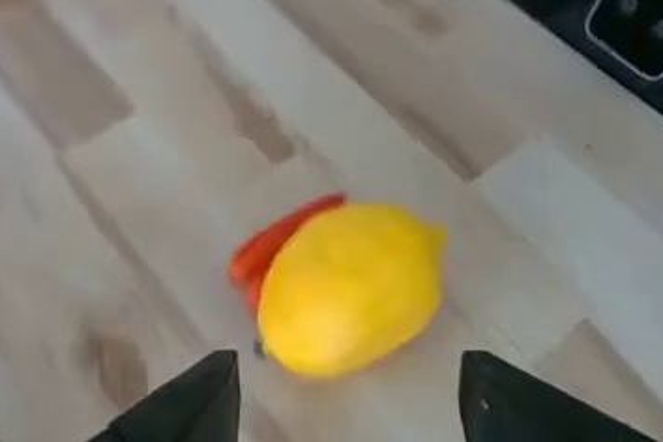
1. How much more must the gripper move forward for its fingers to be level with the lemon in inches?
3 inches
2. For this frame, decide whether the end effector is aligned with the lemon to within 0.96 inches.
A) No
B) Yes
B
